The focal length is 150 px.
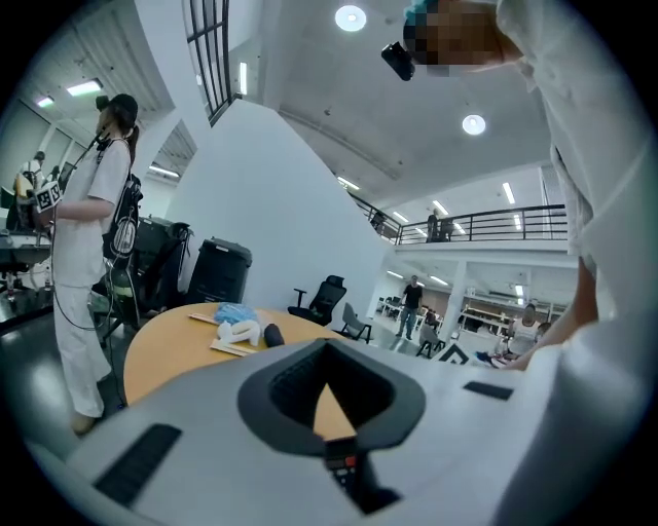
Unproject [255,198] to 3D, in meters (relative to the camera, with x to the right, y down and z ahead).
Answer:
(-1.044, -0.928, 2.003)

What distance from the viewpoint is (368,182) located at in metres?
6.13

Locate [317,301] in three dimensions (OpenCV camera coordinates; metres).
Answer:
(-0.181, 0.597, 2.388)

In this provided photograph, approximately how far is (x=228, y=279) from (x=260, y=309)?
854 mm

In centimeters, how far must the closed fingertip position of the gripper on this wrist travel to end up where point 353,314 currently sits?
199.4

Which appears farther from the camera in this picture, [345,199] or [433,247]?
[433,247]

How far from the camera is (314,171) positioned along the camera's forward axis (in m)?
2.38

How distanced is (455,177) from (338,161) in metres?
4.20

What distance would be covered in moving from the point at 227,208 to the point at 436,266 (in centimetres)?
606.7

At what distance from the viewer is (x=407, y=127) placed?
129.81 inches

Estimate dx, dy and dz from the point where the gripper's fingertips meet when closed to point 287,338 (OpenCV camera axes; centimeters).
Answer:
(-19.8, 29.2, 55.0)

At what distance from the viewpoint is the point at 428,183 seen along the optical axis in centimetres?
422.5

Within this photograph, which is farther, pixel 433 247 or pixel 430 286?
pixel 430 286

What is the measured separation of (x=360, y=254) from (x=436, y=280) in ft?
16.40

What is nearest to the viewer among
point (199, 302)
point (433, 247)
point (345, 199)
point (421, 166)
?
point (199, 302)

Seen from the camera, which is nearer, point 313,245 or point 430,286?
point 313,245

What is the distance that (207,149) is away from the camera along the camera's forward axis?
1.61 meters

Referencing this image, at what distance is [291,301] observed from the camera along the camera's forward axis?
2365 mm

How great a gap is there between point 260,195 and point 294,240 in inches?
32.94

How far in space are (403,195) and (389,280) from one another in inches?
145.59

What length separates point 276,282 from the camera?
2.23 m

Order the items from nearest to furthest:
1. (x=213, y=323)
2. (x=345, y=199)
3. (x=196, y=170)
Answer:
(x=213, y=323) < (x=196, y=170) < (x=345, y=199)

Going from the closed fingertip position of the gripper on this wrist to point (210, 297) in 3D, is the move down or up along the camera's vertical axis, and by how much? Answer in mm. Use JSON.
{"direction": "down", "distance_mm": 291}

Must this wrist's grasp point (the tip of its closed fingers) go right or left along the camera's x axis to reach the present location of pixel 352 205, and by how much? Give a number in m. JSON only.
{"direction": "right", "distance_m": 0.428}

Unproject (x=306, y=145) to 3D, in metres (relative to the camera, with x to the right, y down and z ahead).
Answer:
(-0.377, -2.047, 2.288)

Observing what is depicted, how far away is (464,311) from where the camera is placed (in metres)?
3.02

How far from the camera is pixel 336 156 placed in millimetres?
5275
